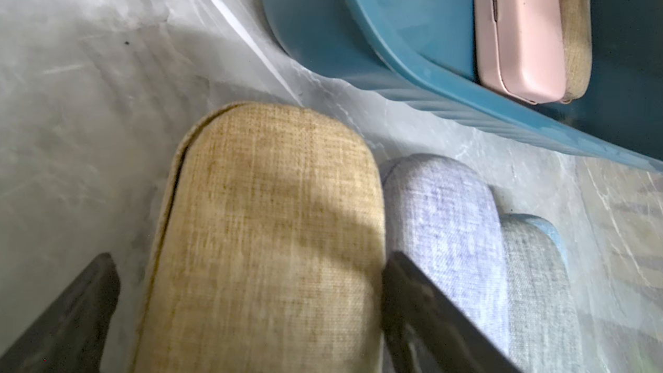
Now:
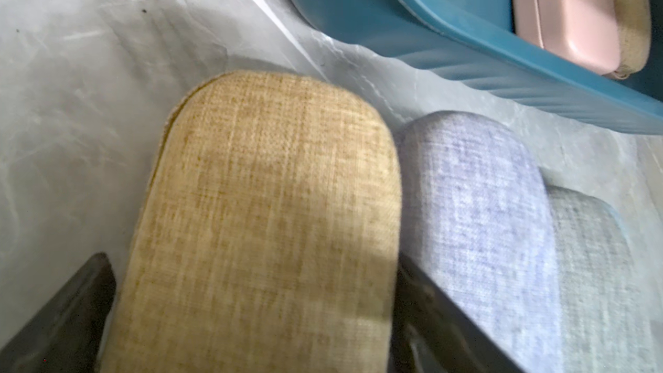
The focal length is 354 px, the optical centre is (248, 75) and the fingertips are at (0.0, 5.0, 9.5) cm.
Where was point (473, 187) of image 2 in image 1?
[448, 234]
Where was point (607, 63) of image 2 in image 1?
[555, 92]
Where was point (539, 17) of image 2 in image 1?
[499, 48]
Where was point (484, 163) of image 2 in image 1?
[457, 210]
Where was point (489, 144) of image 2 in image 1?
[460, 190]
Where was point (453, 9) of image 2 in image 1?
[425, 64]
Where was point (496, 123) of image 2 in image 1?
[465, 167]
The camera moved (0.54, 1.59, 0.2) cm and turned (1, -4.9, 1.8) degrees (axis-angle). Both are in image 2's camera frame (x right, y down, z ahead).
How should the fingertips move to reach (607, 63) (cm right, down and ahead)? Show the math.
Same point in image 1: (555, 92)
Lens distortion: small
Without the rotation = (555, 92) rotated by (-1, 4.9, -1.8) degrees = (613, 89)
Disparity in y = 89 - 63 = 26 px
Pixels from centre = 89 - 75 = 14 px
Depth = (focal length * move down - pixels from centre * move ahead) / disparity = (354 * 1.59 - 14 * 0.2) / 26 = (562.86 - 2.8) / 26 = 560.06 / 26 = 21.5 cm
Right of the camera = (x - centre x) * depth / focal length = (607 - 248) * 21.5 / 354 = 21.8 cm
Down from the camera = (y - centre y) * depth / focal length = (63 - 75) * 21.5 / 354 = -0.7 cm
Offset = (right, down, depth) - fingertips = (21.8, -0.7, 21.5) - (0.0, 5.0, 9.5) = (21.8, -5.7, 12.0) cm
If I closed now, would that point be between the fingertips? no
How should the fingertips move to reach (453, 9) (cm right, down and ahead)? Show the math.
Same point in image 1: (425, 64)
Lens distortion: small
Without the rotation = (425, 64) rotated by (-1, 4.9, -1.8) degrees = (464, 63)
Disparity in y = 63 - 9 = 54 px
Pixels from centre = 63 - 75 = -12 px
Depth = (focal length * move down - pixels from centre * move ahead) / disparity = (354 * 1.59 - (-12) * 0.2) / 54 = (562.86 - (-2.4)) / 54 = 565.26 / 54 = 10.5 cm
Right of the camera: about 6.1 cm
Down from the camera: about -1.8 cm
Offset = (right, down, depth) - fingertips = (6.1, -1.8, 10.5) - (0.0, 5.0, 9.5) = (6.1, -6.8, 1.0) cm
If I closed now, would that point be between the fingertips? no
